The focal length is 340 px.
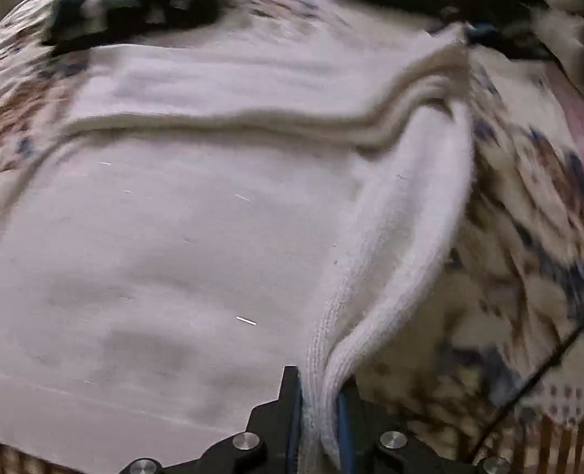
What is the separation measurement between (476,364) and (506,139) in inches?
12.19

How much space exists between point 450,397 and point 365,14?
0.585 meters

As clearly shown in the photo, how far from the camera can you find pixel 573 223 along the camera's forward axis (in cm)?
32.7

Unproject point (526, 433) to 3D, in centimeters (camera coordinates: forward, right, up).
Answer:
(21.1, 21.6, -17.4)

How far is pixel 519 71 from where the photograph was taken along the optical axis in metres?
0.486

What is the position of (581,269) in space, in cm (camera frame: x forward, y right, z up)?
(29.5, 35.1, -2.5)

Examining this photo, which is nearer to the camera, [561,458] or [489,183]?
[561,458]

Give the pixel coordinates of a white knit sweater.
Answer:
(181, 244)

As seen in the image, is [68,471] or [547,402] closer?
[68,471]

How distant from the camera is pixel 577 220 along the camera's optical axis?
1.082 feet

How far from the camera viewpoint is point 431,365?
0.239 m

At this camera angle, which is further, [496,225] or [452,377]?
[496,225]

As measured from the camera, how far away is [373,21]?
0.473 metres

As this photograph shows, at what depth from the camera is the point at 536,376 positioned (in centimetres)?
23.8

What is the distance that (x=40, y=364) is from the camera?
0.159 metres

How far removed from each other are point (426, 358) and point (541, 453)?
167mm

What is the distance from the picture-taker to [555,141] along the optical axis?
39.6 centimetres

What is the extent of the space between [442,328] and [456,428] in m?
0.087
